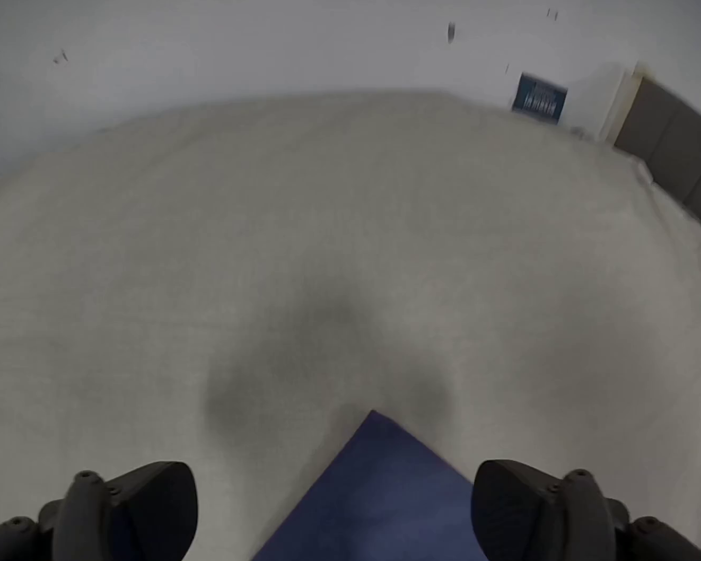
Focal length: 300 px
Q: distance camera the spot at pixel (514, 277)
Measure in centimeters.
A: 24.8 centimeters
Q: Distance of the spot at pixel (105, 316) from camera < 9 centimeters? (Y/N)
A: N
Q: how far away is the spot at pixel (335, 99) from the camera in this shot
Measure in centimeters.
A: 52.3 centimeters
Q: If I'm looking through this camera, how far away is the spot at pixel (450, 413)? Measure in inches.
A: 6.7 inches
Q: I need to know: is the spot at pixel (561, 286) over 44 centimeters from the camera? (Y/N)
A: N
